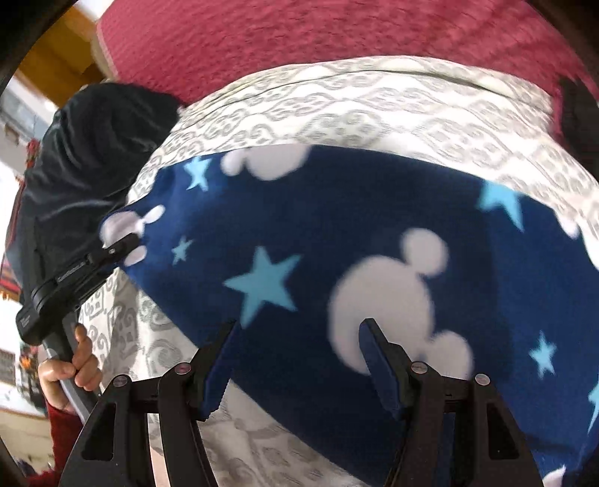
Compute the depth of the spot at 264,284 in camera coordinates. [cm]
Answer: 15.9
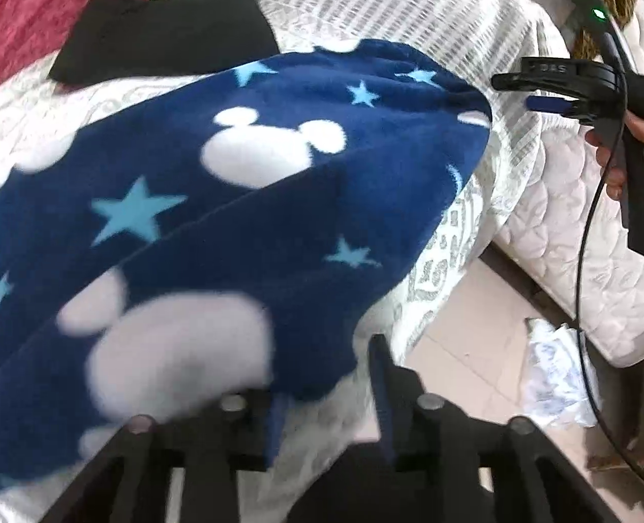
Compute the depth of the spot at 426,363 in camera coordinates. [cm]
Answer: 68.8
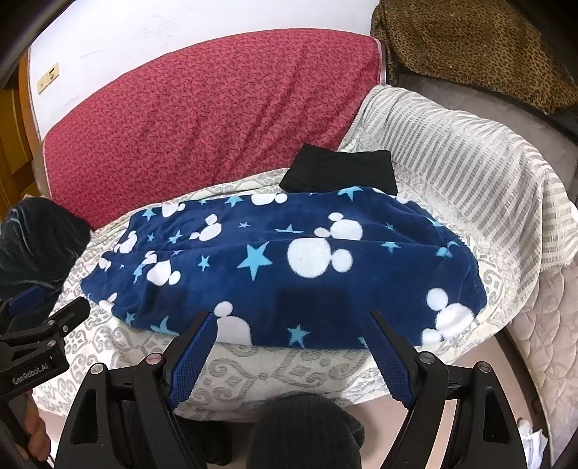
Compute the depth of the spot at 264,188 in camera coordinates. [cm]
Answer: 57.1
